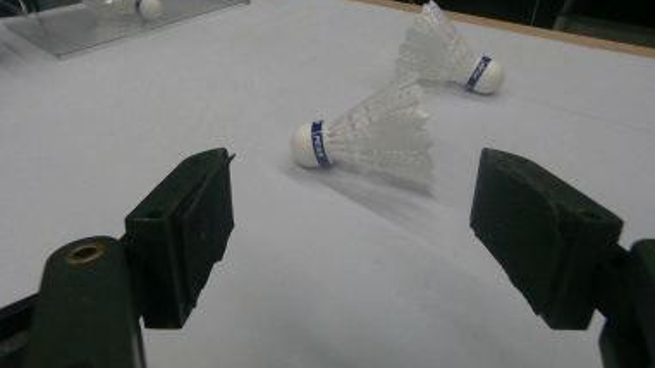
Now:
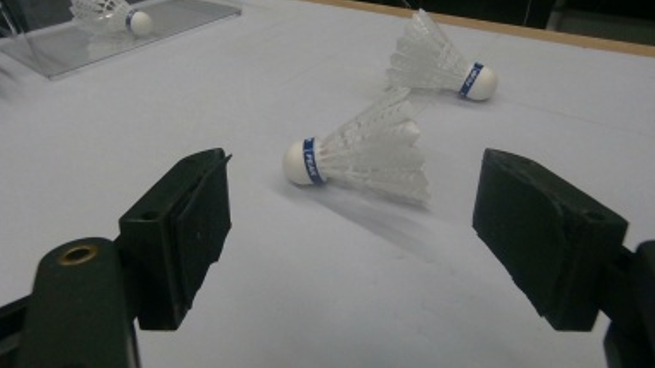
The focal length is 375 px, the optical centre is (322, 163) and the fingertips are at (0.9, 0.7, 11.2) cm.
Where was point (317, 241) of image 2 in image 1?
[322, 221]
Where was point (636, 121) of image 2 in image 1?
[640, 119]
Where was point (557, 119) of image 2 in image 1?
[562, 114]
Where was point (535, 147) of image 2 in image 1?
[539, 140]
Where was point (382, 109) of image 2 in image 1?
[392, 92]
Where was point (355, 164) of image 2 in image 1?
[362, 147]
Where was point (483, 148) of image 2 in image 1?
[483, 146]
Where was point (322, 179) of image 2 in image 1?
[329, 161]
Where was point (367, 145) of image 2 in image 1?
[375, 129]
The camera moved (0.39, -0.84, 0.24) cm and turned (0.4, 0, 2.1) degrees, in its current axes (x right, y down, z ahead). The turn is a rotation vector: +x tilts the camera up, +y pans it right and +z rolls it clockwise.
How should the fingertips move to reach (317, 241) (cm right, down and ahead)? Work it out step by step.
In image 1: (322, 221)
Lens distortion: small
Without the rotation = (322, 221) rotated by (-0.4, 0, -2.1) degrees = (324, 224)
Disparity in y = 224 - 241 = -17 px
Pixels from centre = 224 - 163 = 61 px
Depth = (focal length * move down - pixels from centre * move ahead) / disparity = (375 * (-0.84) - 61 * 0.24) / (-17) = (-315 - 14.64) / (-17) = -329.64 / (-17) = 19.4 cm
Right of the camera = (x - centre x) * depth / focal length = (317 - 322) * 19.4 / 375 = -0.3 cm
Down from the camera = (y - centre y) * depth / focal length = (241 - 163) * 19.4 / 375 = 4.0 cm
From the fingertips = (right, down, depth) - fingertips = (-0.3, 4.0, 19.4) - (0.9, 0.7, 11.2) = (-1.2, 3.3, 8.2) cm
Would the fingertips close on that exact spot? no
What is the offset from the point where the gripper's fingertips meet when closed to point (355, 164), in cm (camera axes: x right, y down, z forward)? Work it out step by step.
In image 1: (362, 147)
Lens distortion: small
Without the rotation = (362, 147) rotated by (-0.4, 0, -2.1) degrees = (361, 148)
Disparity in y = 148 - 164 = -16 px
Pixels from centre = 148 - 163 = -15 px
Depth = (focal length * move down - pixels from centre * move ahead) / disparity = (375 * (-0.84) - (-15) * 0.24) / (-16) = (-315 - (-3.6)) / (-16) = -311.4 / (-16) = 19.5 cm
Right of the camera = (x - centre x) * depth / focal length = (355 - 322) * 19.5 / 375 = 1.7 cm
Down from the camera = (y - centre y) * depth / focal length = (164 - 163) * 19.5 / 375 = 0.1 cm
From the fingertips = (right, down, depth) - fingertips = (1.7, 0.1, 19.5) - (0.9, 0.7, 11.2) = (0.8, -0.6, 8.3) cm
Would the fingertips close on that exact spot? no
